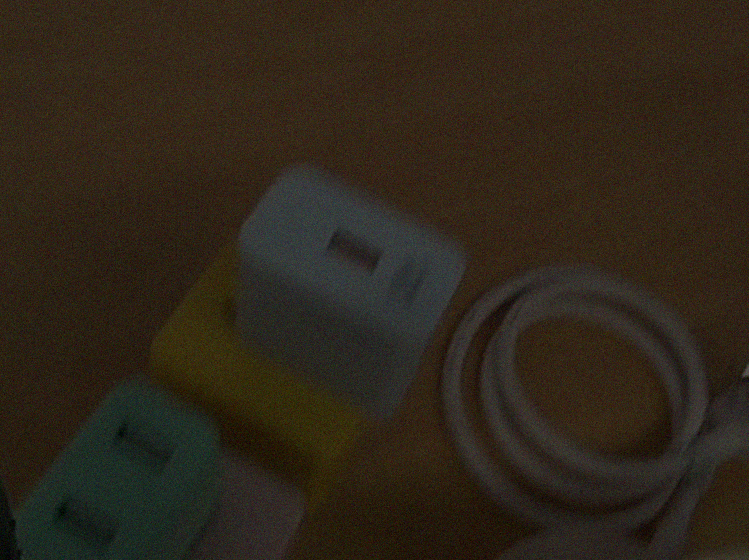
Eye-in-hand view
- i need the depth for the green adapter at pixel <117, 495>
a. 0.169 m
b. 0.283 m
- a
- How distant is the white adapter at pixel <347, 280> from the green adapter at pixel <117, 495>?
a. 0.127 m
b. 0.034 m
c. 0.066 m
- c
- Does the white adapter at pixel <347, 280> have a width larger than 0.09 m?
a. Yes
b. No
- b
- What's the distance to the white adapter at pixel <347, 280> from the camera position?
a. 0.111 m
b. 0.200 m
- b
